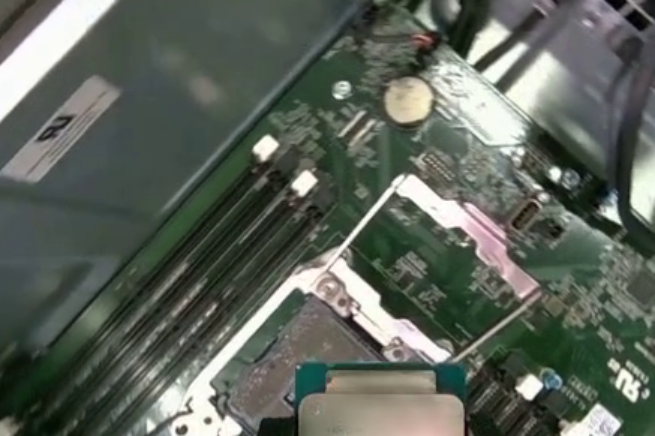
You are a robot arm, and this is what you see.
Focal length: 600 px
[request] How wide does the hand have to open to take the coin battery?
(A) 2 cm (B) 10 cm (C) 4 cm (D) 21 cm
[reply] (A)
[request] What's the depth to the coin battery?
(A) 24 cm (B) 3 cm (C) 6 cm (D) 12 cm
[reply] (A)
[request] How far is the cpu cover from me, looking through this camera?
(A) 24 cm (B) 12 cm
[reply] (A)
